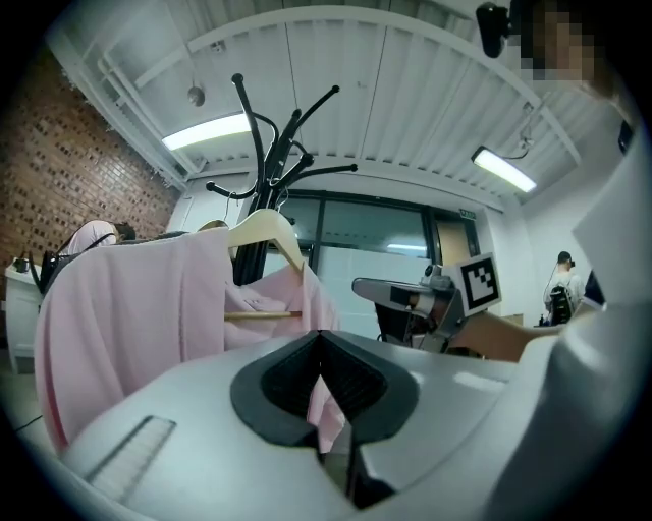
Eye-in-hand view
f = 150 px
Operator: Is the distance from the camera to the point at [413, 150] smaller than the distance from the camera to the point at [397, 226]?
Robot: Yes.
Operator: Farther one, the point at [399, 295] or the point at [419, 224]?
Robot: point at [419, 224]
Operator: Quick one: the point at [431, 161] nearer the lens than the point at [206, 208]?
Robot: Yes.
